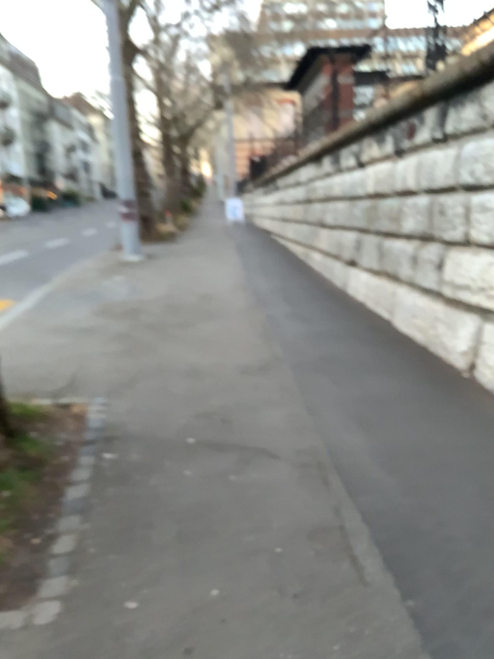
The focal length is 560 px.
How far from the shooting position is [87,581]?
225 centimetres

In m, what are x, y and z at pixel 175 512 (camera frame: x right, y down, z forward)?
(-0.34, 0.90, 2.65)

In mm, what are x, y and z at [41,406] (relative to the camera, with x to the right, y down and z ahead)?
(-1444, 595, 3941)

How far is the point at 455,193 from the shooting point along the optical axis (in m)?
4.57

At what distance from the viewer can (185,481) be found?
291 cm

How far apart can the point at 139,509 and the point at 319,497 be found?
87 centimetres

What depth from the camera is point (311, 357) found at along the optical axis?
4734mm

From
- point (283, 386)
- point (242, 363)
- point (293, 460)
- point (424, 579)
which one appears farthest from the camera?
point (242, 363)

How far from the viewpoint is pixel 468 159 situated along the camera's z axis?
4375 mm

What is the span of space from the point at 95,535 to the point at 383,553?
1.27 meters

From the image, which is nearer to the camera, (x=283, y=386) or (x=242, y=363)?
(x=283, y=386)

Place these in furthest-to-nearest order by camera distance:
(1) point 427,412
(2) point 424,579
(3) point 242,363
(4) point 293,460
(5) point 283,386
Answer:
(3) point 242,363 > (5) point 283,386 > (1) point 427,412 > (4) point 293,460 > (2) point 424,579

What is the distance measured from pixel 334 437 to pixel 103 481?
1.33 metres

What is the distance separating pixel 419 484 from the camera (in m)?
2.73

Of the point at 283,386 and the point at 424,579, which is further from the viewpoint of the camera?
the point at 283,386

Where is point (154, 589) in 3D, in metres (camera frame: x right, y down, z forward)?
(-0.36, 1.04, 2.17)

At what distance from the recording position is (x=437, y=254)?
15.6ft

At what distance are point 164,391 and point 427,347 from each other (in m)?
2.29

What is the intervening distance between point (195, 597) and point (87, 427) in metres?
1.76

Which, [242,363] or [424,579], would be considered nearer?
[424,579]

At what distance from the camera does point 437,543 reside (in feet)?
7.53

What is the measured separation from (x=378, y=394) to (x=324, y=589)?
6.56 ft

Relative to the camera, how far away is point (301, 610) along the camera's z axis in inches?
79.2
